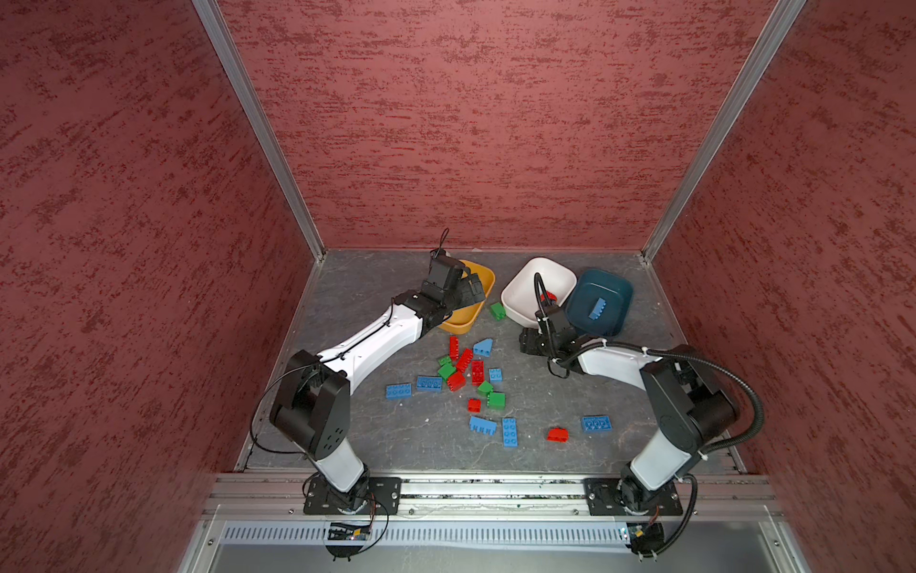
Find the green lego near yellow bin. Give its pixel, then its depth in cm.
(497, 310), 105.1 cm
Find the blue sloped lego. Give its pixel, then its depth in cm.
(484, 348), 97.0 cm
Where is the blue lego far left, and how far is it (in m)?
(393, 391), 0.901 m
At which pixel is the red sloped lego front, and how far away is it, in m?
(560, 435), 0.837 m
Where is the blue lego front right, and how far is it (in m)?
(590, 424), 0.844 m
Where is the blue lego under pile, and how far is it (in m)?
(425, 383), 0.912 m
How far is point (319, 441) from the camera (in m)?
0.45
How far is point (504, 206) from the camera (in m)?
1.12
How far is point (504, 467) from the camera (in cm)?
80.2
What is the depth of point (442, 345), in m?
1.00
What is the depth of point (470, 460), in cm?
81.0
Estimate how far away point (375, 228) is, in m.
1.20
